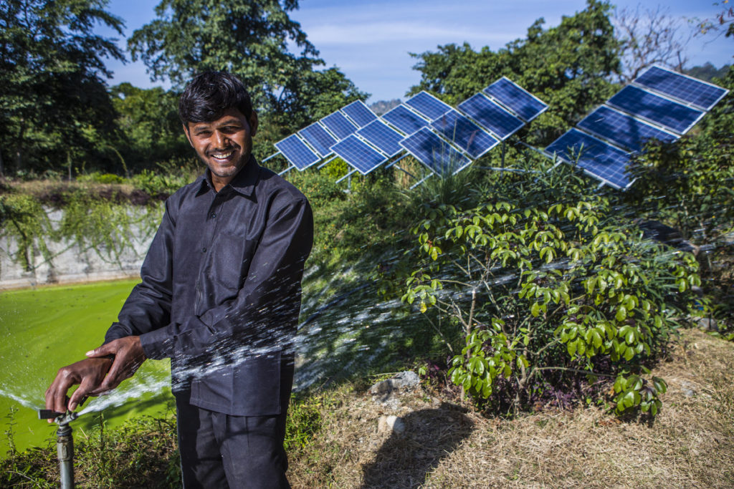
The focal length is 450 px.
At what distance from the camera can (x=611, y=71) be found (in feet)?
55.8

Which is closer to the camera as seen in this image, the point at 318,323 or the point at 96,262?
the point at 318,323

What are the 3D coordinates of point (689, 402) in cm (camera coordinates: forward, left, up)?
(319, -228, -112)

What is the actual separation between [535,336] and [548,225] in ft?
2.60

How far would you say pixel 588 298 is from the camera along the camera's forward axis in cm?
321

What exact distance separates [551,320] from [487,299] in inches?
24.5

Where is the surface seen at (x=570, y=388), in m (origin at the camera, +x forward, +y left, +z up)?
(3.36, -1.51, -1.07)

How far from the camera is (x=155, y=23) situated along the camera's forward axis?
749 inches

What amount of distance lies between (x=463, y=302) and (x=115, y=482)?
2.78 metres

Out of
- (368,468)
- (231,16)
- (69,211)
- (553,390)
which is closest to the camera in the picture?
(368,468)

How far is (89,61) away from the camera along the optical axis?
12570mm

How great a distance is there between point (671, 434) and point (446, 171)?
130 inches

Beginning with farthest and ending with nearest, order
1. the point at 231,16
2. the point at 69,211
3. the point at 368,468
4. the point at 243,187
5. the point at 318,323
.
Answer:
the point at 231,16, the point at 69,211, the point at 318,323, the point at 368,468, the point at 243,187

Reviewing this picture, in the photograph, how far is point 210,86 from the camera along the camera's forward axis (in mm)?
1585

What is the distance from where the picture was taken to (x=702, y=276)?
5.03 metres

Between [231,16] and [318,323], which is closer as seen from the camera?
[318,323]

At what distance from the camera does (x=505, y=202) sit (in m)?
3.19

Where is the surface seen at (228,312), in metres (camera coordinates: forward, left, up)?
(1.45, 0.44, -0.22)

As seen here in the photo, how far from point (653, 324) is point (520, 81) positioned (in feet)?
48.2

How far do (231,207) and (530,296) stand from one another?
6.29 feet

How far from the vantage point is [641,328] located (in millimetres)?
2947

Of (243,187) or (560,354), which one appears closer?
(243,187)

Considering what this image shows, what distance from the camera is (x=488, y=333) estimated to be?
2.82m
